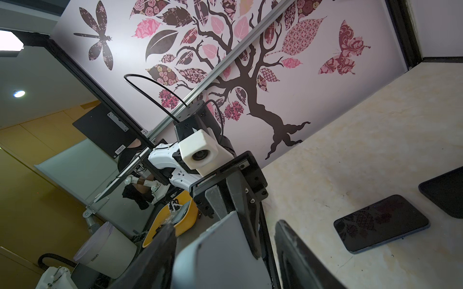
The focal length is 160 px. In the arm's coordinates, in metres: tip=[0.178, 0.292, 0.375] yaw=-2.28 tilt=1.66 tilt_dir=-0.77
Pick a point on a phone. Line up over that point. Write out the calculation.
Phone: at (386, 221)
Spot straight below the gripper: (223, 229)
Gap right in the picture ≈ 0.157 m
Gap up in the picture ≈ 0.177 m
Picture right, in the arm's axes = (cos(yaw), sin(yaw)) = (cos(-2.28), sin(-2.28)) = (-0.651, -0.759)
Picture up, in the arm's axes = (-sin(yaw), cos(yaw)) = (0.759, -0.651)
Move = gap right * picture right + gap up * picture up = 0.157 * (-0.651, -0.759) + 0.177 * (0.759, -0.651) = (0.032, -0.234) m
Goal = tip + move = (0.178, 0.292) + (0.032, -0.234) = (0.210, 0.058) m
Length of the move = sqrt(0.032^2 + (-0.234)^2) = 0.236 m
Lined up before moving (within 0.02 m)? 0.236 >= 0.02, so no
